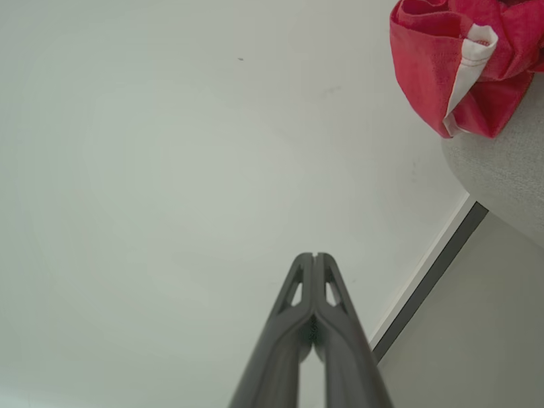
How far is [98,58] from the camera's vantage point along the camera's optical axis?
0.607m

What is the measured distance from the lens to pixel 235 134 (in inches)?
25.37

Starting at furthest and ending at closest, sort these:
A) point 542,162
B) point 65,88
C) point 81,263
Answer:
1. point 81,263
2. point 65,88
3. point 542,162

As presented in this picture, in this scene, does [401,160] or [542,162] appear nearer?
[542,162]

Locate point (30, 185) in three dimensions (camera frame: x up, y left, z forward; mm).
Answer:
(33, 464, 690)

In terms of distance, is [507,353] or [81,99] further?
[81,99]

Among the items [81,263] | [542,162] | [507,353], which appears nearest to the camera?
[542,162]

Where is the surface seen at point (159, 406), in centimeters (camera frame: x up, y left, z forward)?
(-57.6, 32.4, 90.7)

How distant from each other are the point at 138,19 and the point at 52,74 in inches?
7.00

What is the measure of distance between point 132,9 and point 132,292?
556mm

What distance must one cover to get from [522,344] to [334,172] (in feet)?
1.532

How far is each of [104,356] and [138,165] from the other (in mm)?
519

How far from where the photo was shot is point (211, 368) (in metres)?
0.852

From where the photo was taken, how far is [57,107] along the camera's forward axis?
0.638 meters

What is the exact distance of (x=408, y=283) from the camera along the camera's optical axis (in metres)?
0.752

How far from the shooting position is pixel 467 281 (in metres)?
0.667

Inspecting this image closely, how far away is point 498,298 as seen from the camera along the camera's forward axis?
1.868 ft

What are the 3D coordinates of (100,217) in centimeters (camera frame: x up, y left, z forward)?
(-3.0, 34.6, 70.9)

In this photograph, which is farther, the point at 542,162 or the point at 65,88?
the point at 65,88

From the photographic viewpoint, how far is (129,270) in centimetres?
75.3

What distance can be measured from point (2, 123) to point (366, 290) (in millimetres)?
796

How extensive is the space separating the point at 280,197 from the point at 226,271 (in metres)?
0.214

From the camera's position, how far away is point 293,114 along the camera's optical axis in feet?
2.058
